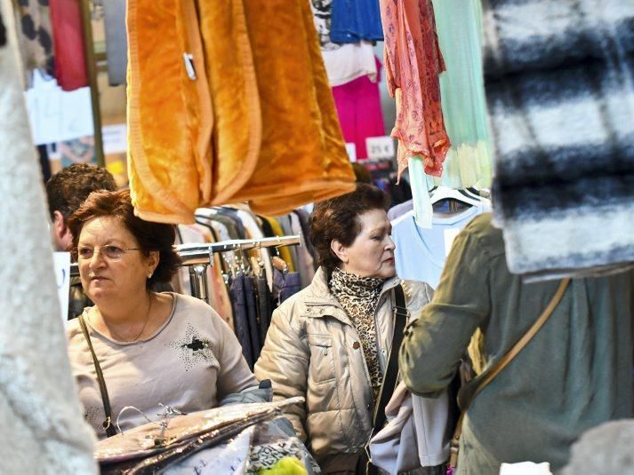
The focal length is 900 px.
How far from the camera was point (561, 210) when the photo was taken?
1.38 metres

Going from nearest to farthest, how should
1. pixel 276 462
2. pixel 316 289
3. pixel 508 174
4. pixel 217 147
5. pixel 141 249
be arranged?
pixel 508 174, pixel 217 147, pixel 276 462, pixel 141 249, pixel 316 289

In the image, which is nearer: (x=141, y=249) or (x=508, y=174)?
(x=508, y=174)

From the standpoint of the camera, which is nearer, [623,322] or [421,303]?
[623,322]

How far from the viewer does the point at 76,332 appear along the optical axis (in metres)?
3.07

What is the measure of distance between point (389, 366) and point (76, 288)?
129cm

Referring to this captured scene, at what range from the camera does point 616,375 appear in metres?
2.39

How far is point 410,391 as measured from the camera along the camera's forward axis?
2796mm

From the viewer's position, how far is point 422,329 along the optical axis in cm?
248

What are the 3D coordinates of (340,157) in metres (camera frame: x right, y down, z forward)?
(0.05, -0.17, 1.96)

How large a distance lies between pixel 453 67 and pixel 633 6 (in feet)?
9.11

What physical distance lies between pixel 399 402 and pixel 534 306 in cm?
85

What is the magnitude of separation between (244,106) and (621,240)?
80 centimetres

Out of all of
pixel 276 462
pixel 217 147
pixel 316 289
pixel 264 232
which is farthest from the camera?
pixel 264 232

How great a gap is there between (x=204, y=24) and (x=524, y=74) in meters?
0.73

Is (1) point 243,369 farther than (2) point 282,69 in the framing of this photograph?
Yes

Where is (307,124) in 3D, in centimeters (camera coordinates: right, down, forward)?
(-2, -24, 189)

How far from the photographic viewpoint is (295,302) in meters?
3.77

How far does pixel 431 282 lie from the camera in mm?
4542

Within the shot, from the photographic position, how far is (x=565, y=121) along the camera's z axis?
4.54ft

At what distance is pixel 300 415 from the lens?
144 inches

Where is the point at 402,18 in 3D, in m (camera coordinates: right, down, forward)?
(0.32, -0.83, 3.40)

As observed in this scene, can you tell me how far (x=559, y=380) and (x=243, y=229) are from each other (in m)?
3.01
